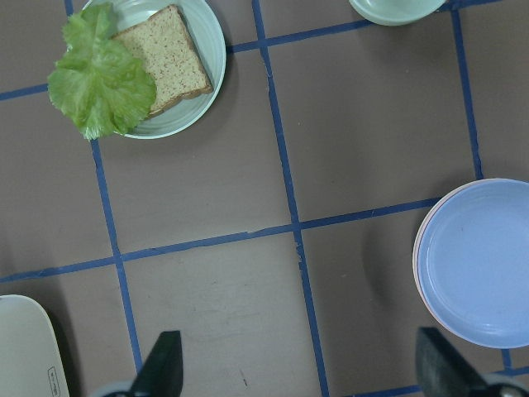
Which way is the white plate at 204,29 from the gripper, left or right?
Pretty sure it's left.
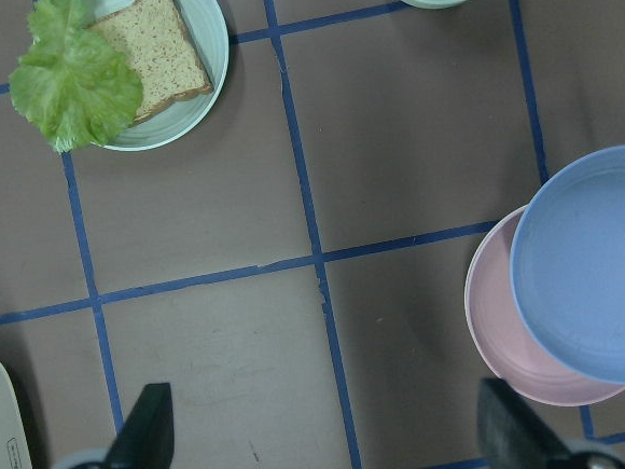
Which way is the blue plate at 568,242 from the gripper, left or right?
Pretty sure it's right.
